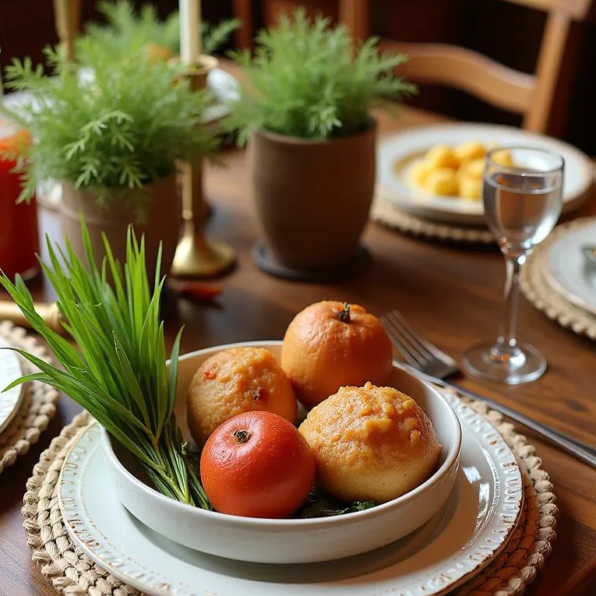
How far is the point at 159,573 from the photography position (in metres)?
0.68

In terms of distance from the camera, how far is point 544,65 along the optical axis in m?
1.67

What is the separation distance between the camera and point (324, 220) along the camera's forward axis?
1.15 meters

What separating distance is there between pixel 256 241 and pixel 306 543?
0.66 m

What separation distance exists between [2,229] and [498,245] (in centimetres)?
60

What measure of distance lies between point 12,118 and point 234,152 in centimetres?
57

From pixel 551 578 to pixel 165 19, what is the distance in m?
2.50

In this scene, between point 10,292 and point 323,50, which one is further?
point 323,50

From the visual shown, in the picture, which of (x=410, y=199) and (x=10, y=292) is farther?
(x=410, y=199)

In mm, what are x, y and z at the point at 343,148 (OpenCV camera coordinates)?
(49, -164, 1108)

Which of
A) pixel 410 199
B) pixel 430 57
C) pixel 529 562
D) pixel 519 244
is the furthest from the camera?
pixel 430 57

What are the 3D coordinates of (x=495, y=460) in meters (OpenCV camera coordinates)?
(0.16, 0.13, 0.81)

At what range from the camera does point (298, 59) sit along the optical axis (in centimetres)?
111

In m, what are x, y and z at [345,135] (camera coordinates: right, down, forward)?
(0.05, -0.18, 1.12)

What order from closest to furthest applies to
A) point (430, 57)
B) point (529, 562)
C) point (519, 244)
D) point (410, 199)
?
point (529, 562), point (519, 244), point (410, 199), point (430, 57)

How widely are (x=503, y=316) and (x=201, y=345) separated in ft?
1.04

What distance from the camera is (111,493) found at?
763 mm

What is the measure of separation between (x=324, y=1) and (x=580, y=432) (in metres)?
2.02

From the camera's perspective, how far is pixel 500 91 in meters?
1.77

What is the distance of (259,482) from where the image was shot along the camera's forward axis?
0.68 m

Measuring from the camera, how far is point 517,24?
295 cm

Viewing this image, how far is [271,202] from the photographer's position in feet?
3.79

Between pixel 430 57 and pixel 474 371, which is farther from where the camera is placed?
pixel 430 57
